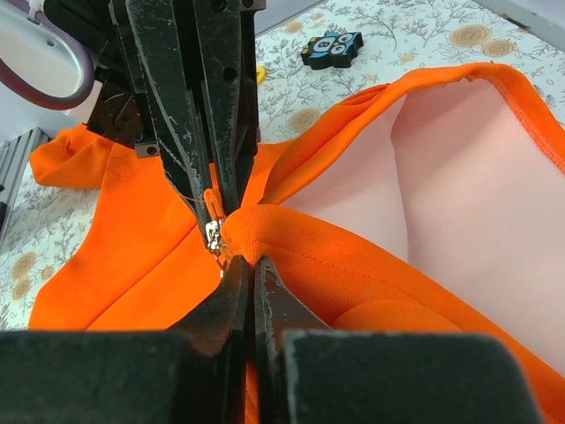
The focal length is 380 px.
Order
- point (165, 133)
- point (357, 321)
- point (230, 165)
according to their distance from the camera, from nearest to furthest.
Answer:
point (357, 321) < point (230, 165) < point (165, 133)

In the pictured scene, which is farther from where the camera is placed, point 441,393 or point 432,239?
point 432,239

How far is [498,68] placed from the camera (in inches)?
12.57

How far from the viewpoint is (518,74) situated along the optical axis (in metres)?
0.32

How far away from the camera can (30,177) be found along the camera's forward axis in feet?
1.97

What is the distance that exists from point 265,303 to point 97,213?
41.7 cm

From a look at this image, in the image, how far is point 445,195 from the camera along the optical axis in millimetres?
326

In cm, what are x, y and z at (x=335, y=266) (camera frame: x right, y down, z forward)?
(2.2, 2.2, 15.9)

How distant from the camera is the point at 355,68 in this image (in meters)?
0.47

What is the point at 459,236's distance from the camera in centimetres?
30.2

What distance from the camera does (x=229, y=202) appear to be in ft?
0.59

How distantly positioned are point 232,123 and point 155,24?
58 millimetres

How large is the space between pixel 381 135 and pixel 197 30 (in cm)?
16.6

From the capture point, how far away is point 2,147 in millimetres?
719

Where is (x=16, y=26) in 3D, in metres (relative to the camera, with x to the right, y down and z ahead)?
(-0.185, -0.129, 0.251)

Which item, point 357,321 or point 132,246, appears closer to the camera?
point 357,321

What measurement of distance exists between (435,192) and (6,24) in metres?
0.35

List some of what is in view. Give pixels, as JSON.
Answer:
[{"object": "little metal slider", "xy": [213, 235]}]
